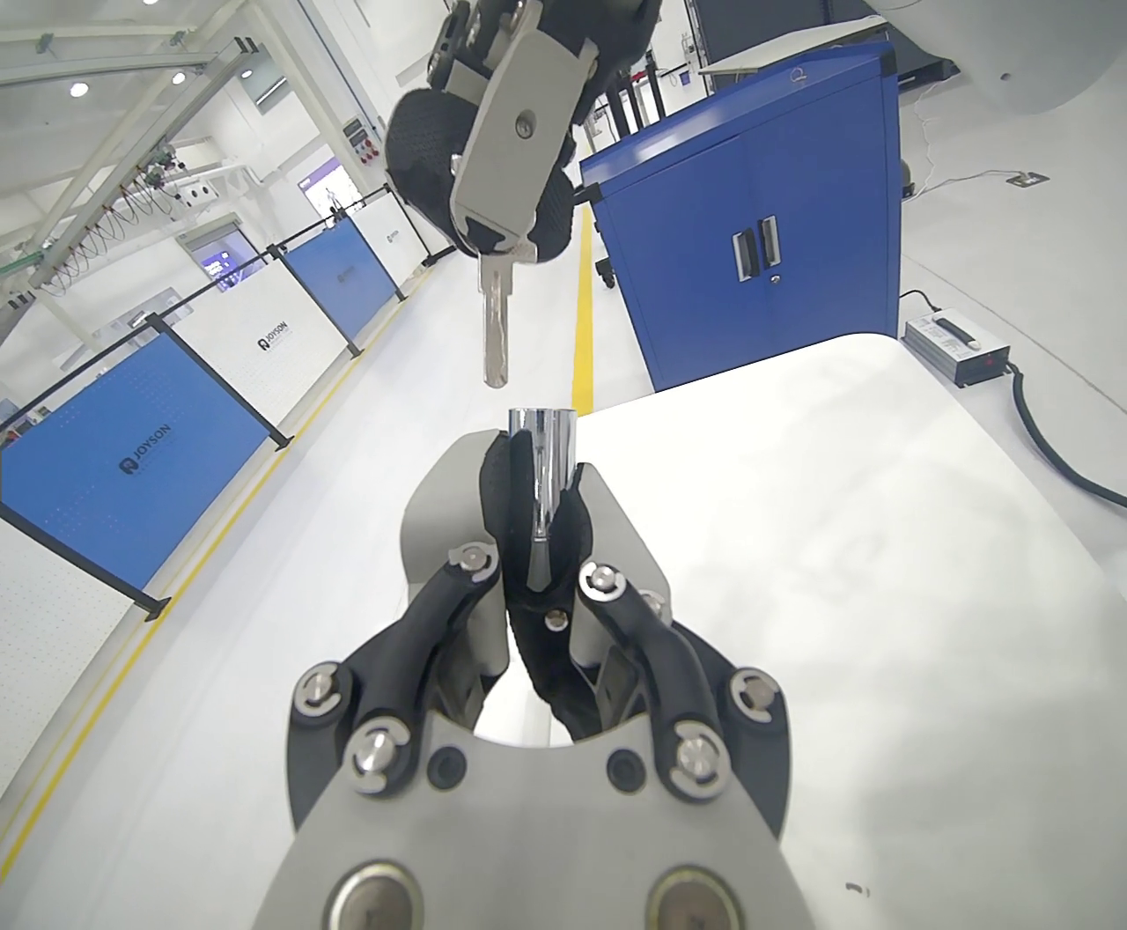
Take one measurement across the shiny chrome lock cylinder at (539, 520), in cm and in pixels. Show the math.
Actual size ~ 4.8 cm
Opposite edges: (537, 590), (543, 408)
Apparent size = sqrt((543 - 537)**2 + (590 - 408)**2) = 182 px
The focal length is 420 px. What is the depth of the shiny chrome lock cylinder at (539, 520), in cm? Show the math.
Depth = focal length * actual size / apparent size = 420 * 4.8 / 182 = 11.1 cm
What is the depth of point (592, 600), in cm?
8.2
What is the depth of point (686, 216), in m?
0.910
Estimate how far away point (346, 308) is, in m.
4.281
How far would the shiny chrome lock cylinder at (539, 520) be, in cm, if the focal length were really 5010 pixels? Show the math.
Depth = focal length * actual size / apparent size = 5010 * 4.8 / 182 = 132.1 cm
